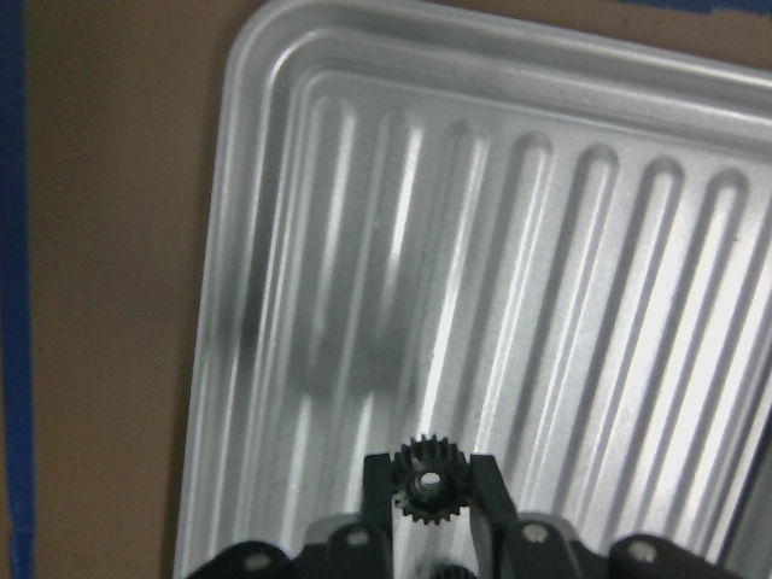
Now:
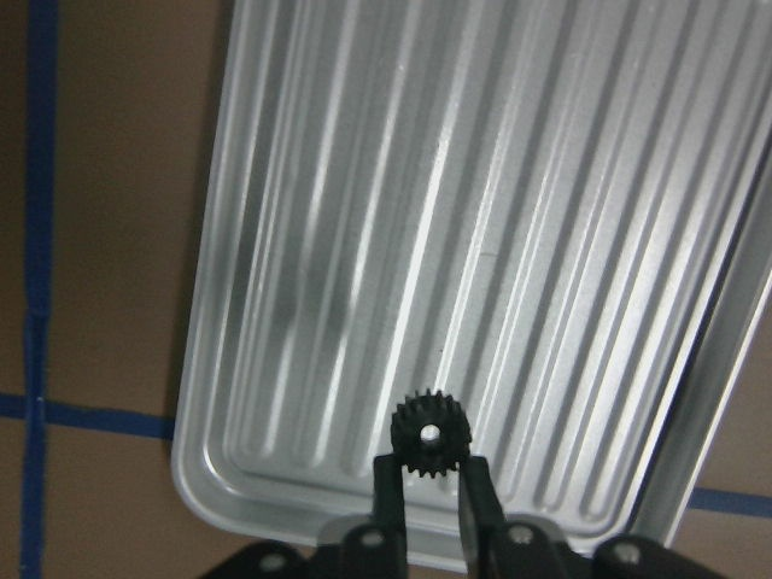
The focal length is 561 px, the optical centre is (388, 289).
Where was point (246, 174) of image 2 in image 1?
[228, 391]
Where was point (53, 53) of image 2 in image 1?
[21, 278]
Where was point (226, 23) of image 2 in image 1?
[199, 240]
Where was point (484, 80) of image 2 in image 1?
[478, 286]
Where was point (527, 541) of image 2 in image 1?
on the gripper
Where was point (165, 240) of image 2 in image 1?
[147, 456]
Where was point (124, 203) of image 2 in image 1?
[103, 421]
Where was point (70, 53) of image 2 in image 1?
[39, 277]
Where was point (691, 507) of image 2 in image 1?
out of view
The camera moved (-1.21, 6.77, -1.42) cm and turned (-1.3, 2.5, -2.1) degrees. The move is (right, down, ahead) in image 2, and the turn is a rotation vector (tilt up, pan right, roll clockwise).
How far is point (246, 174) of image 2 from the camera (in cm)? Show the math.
In image 1: (228, 391)
Lens distortion: small
Corrected for the turn = (228, 391) rotated by (1.3, -2.5, 2.1) degrees = (198, 373)
Parallax in y = 373 - 174 = 199 px
Pixels from centre = 373 - 289 = 84 px
Depth = (focal length * move down - pixels from centre * move ahead) / parallax = (561 * 6.77 - 84 * (-1.42)) / 199 = (3797.97 - (-119.28)) / 199 = 3917.25 / 199 = 19.7 cm
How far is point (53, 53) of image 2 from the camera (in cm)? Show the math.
In image 1: (21, 278)
Lens distortion: small
Corrected for the turn = (21, 278) rotated by (1.3, -2.5, 2.1) degrees = (-14, 250)
Parallax in y = 250 - 53 = 197 px
Pixels from centre = 250 - 289 = -39 px
Depth = (focal length * move down - pixels from centre * move ahead) / parallax = (561 * 6.77 - (-39) * (-1.42)) / 197 = (3797.97 - 55.38) / 197 = 3742.59 / 197 = 19.0 cm
